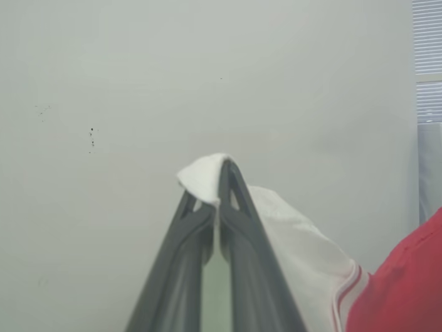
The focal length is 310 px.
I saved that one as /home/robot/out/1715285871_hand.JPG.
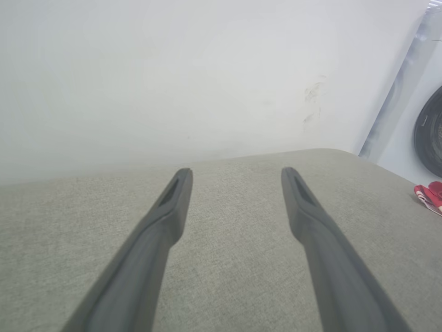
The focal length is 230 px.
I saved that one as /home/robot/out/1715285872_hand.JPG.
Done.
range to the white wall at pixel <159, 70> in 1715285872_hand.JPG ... 46 centimetres.
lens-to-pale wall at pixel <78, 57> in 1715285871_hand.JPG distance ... 58 centimetres.
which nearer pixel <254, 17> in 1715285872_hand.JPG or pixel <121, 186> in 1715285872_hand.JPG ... Pixel <121, 186> in 1715285872_hand.JPG.
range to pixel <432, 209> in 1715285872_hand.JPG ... 35 centimetres.
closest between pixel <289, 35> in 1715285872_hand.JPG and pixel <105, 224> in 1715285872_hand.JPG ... Pixel <105, 224> in 1715285872_hand.JPG.
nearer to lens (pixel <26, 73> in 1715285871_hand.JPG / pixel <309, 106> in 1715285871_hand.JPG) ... Pixel <26, 73> in 1715285871_hand.JPG.
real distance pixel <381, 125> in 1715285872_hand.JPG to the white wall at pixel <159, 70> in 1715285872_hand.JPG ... 102 centimetres.
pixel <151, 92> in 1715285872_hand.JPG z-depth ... 48 centimetres.
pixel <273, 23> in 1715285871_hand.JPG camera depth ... 73 centimetres.
